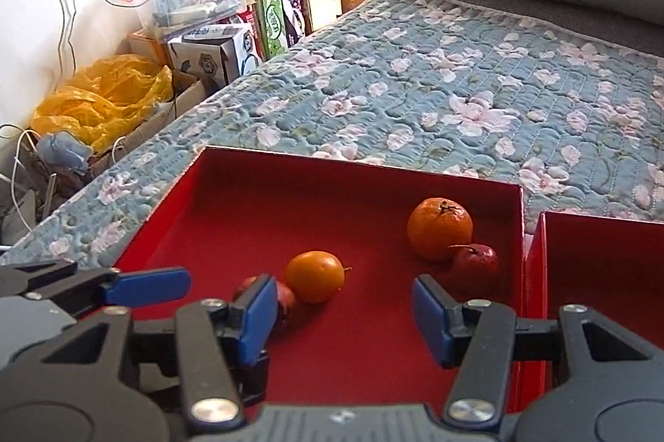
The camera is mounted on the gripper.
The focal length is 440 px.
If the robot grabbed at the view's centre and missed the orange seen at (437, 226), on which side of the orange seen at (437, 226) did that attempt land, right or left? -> left
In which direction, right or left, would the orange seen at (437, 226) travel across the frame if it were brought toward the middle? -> left
